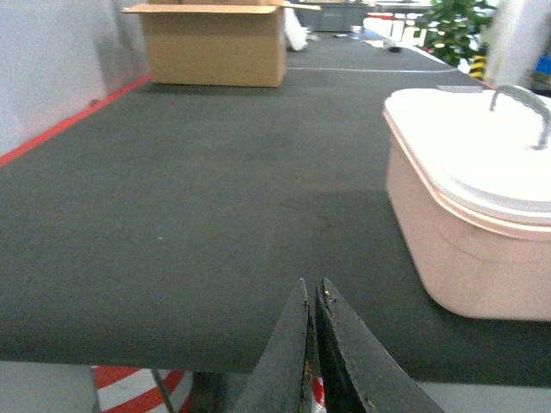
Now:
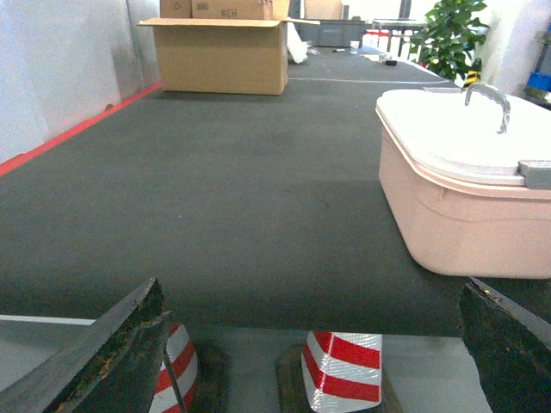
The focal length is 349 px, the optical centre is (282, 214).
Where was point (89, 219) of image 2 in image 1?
[58, 243]
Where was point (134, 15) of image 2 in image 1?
[120, 2]
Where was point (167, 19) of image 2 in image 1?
[155, 5]
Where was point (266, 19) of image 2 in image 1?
[262, 5]
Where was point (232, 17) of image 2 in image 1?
[224, 3]
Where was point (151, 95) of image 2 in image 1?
[140, 89]
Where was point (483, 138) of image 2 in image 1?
[519, 158]
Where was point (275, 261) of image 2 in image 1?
[267, 298]
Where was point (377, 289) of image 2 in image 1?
[387, 333]
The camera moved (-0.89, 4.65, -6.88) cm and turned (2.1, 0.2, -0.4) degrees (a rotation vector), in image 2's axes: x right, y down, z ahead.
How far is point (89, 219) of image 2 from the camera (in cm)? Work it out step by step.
Match in image 1: (58, 243)
Lens distortion: small
With the camera's turn undone = (58, 243) rotated by (-2.1, -0.2, 0.4) degrees = (55, 254)
Shift in y = 254 - 219 = 35 px
Pixels from centre = 254 - 214 = 40 px
Depth = (focal length * move down - pixels from centre * move ahead) / shift = (349 * 4.65 - 40 * (-6.88)) / 35 = (1622.85 - (-275.2)) / 35 = 1898.05 / 35 = 54.2 cm
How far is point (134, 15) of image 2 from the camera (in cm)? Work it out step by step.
Match in image 1: (120, 2)
Lens distortion: small
With the camera's turn undone = (120, 2) rotated by (-2.1, -0.2, 0.4) degrees = (123, 18)
Shift in x = 123 - 134 = -11 px
Pixels from centre = 123 - 282 = -159 px
Depth = (focal length * move right - pixels from centre * move ahead) / shift = (349 * (-0.89) - (-159) * (-6.88)) / (-11) = (-310.61 - 1093.92) / (-11) = -1404.53 / (-11) = 127.7 cm
